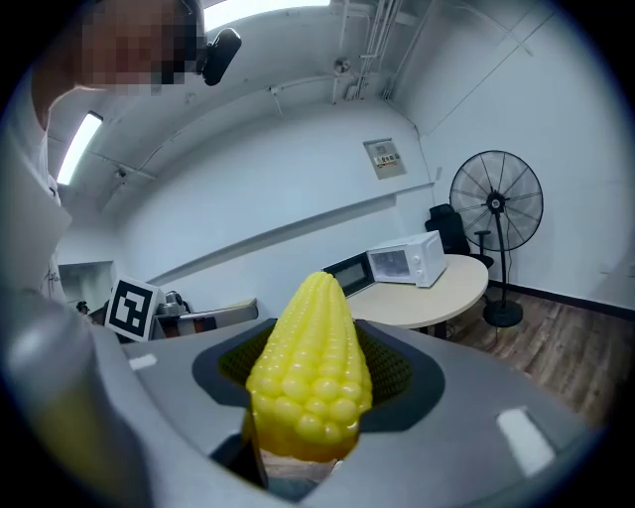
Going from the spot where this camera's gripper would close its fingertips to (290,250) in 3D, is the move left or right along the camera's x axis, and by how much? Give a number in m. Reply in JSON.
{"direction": "left", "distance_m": 0.338}

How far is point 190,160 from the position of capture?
1595 mm

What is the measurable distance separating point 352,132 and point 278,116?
3.395ft

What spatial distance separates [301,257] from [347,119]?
1954 mm

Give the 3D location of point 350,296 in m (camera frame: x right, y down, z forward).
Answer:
(0.216, 0.307, 0.970)

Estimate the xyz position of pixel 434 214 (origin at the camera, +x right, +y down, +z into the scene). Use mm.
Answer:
(1458, -450, 1595)

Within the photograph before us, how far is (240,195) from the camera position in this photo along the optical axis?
1.643 metres

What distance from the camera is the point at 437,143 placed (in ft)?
4.535

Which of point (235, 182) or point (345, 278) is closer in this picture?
point (345, 278)

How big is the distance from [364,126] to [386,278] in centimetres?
197.5

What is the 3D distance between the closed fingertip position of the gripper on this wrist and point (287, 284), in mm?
1795

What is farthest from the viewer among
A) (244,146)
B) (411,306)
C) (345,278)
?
(244,146)

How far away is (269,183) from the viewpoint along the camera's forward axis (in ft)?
5.396

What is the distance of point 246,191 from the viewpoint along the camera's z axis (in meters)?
1.643

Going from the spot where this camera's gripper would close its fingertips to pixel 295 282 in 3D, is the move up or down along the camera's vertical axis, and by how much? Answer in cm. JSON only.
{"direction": "down", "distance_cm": 34.3}

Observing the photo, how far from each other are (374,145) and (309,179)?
1.020 meters

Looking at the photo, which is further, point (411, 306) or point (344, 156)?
point (344, 156)

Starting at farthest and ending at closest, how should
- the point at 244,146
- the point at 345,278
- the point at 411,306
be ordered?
the point at 244,146 > the point at 345,278 > the point at 411,306

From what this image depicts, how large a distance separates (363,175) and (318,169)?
0.540 m

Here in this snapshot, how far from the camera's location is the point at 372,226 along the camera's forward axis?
182.3cm

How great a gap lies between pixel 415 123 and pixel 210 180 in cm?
295.6

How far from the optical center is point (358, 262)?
1.020 m

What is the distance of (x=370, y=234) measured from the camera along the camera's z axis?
71.84 inches

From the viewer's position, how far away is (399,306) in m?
0.648

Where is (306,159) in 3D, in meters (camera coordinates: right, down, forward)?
(-0.149, -1.097, 1.638)

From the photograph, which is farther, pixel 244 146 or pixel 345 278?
pixel 244 146

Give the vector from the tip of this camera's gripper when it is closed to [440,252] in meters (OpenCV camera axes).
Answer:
(0.750, -0.040, 0.665)
